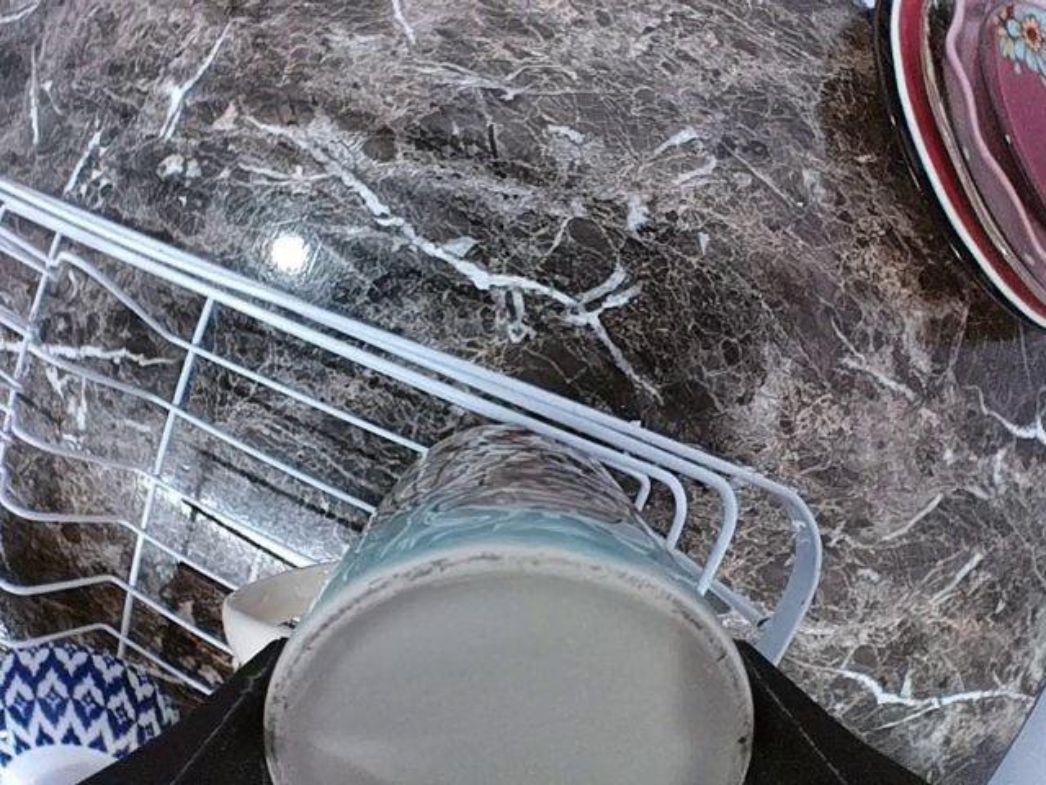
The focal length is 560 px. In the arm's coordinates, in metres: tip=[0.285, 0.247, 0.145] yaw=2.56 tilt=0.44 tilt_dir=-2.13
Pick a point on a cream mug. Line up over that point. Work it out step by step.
Cream mug: at (510, 633)
Spot straight below the gripper: (510, 678)
Gap right in the image ≈ 0.001 m
Gap up in the image ≈ 0.022 m
Image right, in the arm's axes = (cos(yaw), sin(yaw)) = (cos(2.56), sin(2.56)) = (-0.836, 0.549)
Image up, in the arm's axes = (-sin(yaw), cos(yaw)) = (-0.549, -0.836)
Move = gap right × image right + gap up × image up = 0.001 × (-0.836, 0.549) + 0.022 × (-0.549, -0.836) = (-0.013, -0.018) m
New position = tip + move = (0.285, 0.247) + (-0.013, -0.018) = (0.272, 0.229) m
Length of the move = √((-0.013)² + (-0.018)²) = 0.022 m
Lined up before the move (within 0.02 m)? 0.022 ≥ 0.02, so no
